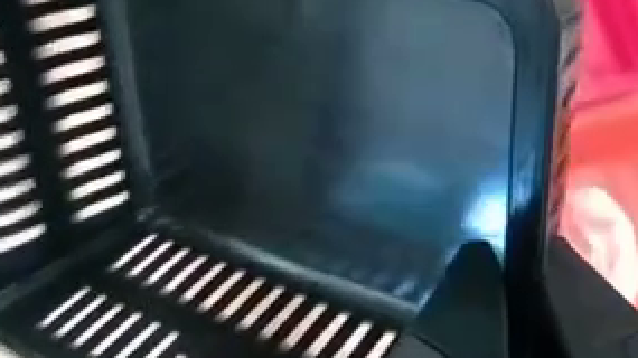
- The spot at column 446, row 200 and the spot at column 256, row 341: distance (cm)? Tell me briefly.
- Around 5.5 cm, point to point.
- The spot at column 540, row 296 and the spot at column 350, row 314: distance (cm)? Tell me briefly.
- Around 9.3 cm, point to point.
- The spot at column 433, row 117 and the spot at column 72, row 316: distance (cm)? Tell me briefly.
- Around 10.0 cm, point to point.
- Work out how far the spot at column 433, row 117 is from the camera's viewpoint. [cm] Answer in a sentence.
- The camera is 14.9 cm from the spot at column 433, row 117.
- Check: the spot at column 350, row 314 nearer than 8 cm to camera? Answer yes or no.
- No.
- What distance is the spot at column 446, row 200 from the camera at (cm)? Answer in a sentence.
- It's about 15.5 cm away.
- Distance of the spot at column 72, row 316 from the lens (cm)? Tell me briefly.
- Approximately 18.4 cm.
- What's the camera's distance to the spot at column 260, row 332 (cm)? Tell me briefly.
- Looks like 17.2 cm.
